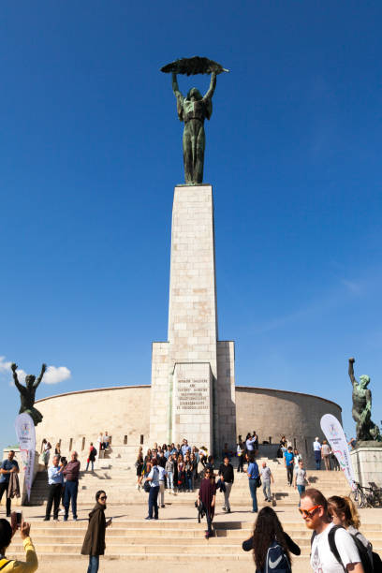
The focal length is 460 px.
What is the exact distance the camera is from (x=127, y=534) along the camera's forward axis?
8414mm

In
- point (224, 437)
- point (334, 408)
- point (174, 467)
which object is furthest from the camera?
point (334, 408)

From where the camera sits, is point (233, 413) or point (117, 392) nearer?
point (233, 413)

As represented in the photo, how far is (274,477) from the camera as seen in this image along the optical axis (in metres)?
14.8

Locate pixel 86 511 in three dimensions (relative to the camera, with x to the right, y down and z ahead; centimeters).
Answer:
(-259, 558, 1141)

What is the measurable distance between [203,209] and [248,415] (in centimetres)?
1322

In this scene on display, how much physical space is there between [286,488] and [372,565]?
39.1 feet

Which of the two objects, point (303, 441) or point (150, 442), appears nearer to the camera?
point (150, 442)

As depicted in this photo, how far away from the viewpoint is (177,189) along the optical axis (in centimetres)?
2459

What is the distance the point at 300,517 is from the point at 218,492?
3.78 metres

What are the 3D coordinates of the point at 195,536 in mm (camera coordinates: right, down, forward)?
(75, 4450, 8211)

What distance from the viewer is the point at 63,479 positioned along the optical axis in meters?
9.68

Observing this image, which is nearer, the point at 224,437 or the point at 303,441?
the point at 224,437

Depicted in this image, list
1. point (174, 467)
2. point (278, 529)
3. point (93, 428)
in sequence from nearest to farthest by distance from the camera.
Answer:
point (278, 529)
point (174, 467)
point (93, 428)

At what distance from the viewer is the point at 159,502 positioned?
475 inches

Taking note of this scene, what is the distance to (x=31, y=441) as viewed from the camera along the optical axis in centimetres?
1185

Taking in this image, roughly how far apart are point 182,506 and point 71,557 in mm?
5276

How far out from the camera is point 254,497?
10156 mm

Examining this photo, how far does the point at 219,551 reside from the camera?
758 cm

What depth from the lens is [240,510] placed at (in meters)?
11.1

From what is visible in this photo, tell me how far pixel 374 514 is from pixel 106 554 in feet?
20.6

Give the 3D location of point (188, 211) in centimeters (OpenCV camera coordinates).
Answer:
(-12, -395, 2411)

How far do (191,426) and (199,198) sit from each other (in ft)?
38.9
